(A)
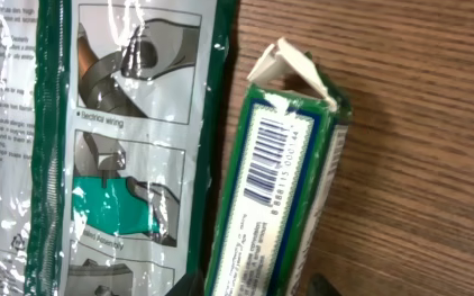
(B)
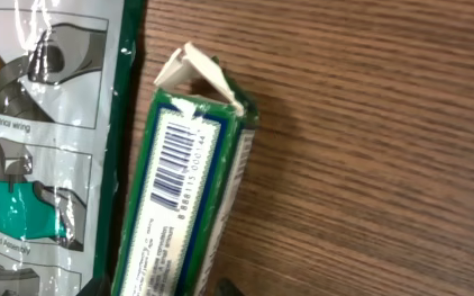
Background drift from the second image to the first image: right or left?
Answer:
Right.
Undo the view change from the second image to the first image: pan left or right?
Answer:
Right.
